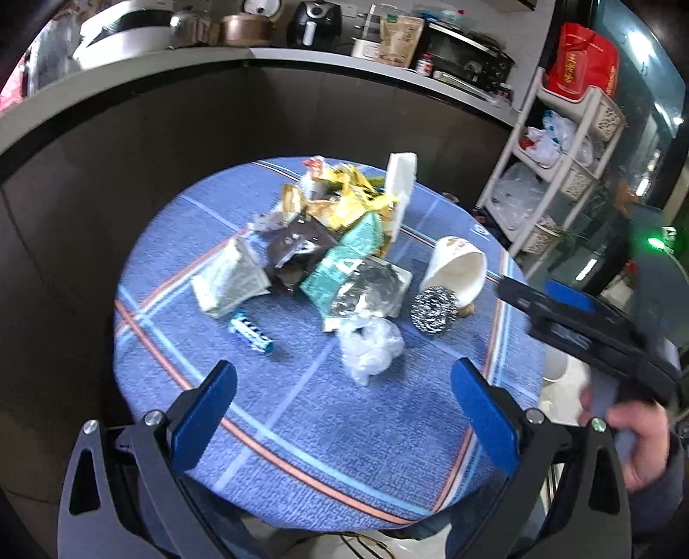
**Camera distance of the spot at pixel (361, 506)? Give it in inches.**
5.6 inches.

**Camera distance of the spot at pixel (274, 440)? Give it in inches.**
6.6 inches.

**Camera distance of the spot at pixel (457, 171)? Give it in inches.**
45.5 inches.

